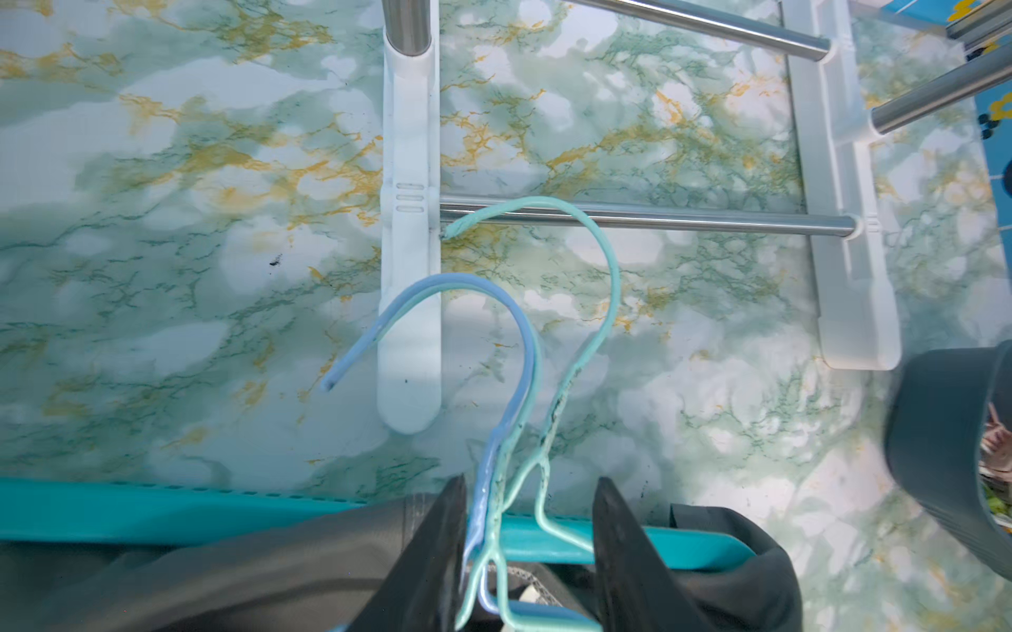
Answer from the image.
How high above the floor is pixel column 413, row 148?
1.6 in
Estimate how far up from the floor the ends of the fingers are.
5.6 in
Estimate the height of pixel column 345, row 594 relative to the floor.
4.4 in
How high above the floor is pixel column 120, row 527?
4.1 in
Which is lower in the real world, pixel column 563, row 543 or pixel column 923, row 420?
Pixel column 923, row 420
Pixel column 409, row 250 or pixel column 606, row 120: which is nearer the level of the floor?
Pixel column 606, row 120
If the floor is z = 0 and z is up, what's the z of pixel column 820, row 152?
0.8 in
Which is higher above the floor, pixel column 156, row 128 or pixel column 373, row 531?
Pixel column 373, row 531
